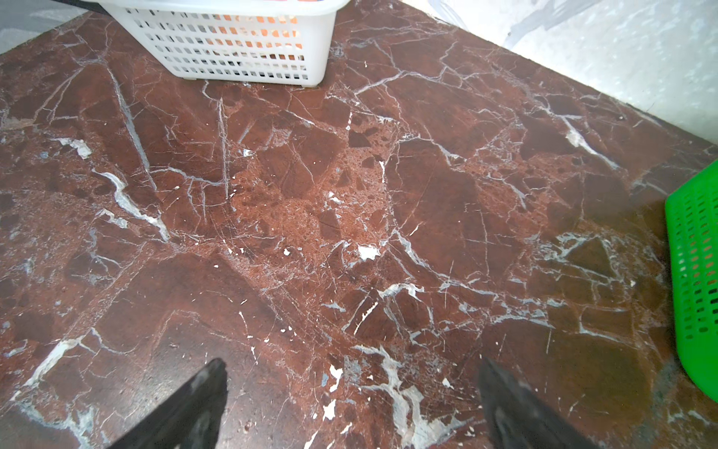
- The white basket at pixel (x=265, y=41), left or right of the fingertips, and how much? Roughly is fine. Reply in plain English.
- The sideways correction needed to align the end effector with the white basket at pixel (x=265, y=41) is 9 centimetres to the left.
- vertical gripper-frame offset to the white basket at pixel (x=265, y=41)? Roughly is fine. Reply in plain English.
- The gripper's vertical error to the white basket at pixel (x=265, y=41), expressed in its own frame, is 13 centimetres up.
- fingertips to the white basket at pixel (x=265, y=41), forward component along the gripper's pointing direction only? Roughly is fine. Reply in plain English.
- To be level with the white basket at pixel (x=265, y=41), the gripper must still advance 27 centimetres.
